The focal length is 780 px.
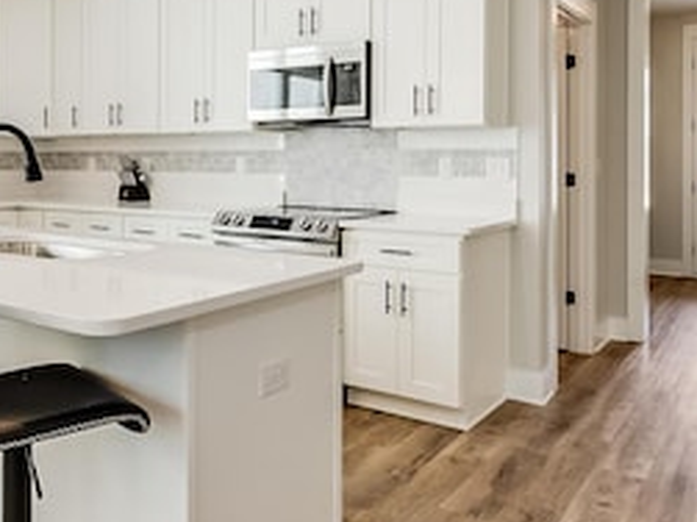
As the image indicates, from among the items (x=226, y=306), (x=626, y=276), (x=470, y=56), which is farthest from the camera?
(x=626, y=276)

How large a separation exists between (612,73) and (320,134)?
2.03m

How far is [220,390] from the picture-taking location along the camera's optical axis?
1816 mm

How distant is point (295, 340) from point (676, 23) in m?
6.95

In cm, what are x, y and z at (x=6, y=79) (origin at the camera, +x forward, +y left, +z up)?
(522, 245, 130)

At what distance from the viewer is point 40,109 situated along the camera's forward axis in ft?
17.4

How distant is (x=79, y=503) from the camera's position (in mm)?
1962

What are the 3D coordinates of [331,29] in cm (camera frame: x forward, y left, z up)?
(398, 10, 124)

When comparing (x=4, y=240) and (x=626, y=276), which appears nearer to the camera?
(x=4, y=240)

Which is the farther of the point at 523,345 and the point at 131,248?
the point at 523,345

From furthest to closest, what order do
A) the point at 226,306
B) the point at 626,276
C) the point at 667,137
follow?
the point at 667,137 > the point at 626,276 > the point at 226,306

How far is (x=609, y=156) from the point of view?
5184 mm

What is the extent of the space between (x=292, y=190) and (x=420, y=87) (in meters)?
1.19

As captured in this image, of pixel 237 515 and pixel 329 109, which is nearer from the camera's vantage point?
pixel 237 515

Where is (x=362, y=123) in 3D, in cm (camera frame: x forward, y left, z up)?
(403, -6, 74)

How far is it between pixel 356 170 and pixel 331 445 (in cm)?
237

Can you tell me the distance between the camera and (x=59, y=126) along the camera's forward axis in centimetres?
530

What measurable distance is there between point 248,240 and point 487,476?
5.12 ft

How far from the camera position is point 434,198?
4.20 metres

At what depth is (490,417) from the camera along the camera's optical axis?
382cm

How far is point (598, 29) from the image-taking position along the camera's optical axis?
4.94 metres

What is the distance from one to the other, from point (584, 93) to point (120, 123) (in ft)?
9.79

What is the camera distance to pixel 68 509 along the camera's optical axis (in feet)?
6.51
